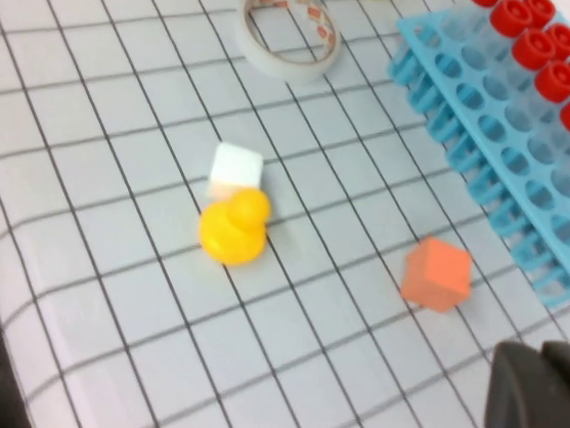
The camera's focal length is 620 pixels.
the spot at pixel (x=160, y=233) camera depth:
42.1 cm
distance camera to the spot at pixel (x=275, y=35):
53.5 cm
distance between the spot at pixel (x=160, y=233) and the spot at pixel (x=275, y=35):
21.7 cm
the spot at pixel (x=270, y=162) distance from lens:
47.7 cm
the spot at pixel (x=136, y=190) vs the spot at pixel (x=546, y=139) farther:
the spot at pixel (x=546, y=139)
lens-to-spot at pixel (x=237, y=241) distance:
41.4 cm
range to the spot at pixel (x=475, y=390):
45.3 cm
